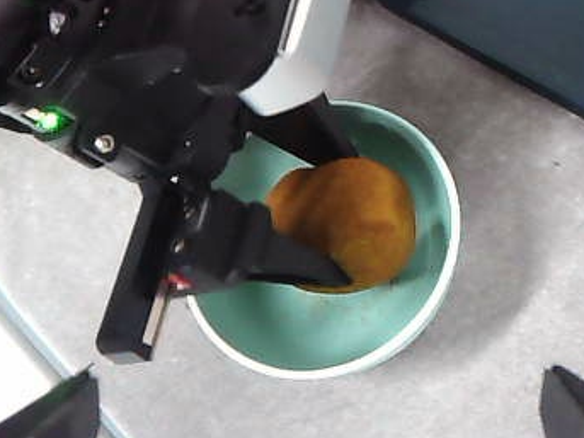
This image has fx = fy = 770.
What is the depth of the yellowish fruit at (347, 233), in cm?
30.3
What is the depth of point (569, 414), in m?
0.11
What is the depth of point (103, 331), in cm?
23.3
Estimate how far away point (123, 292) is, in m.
0.24
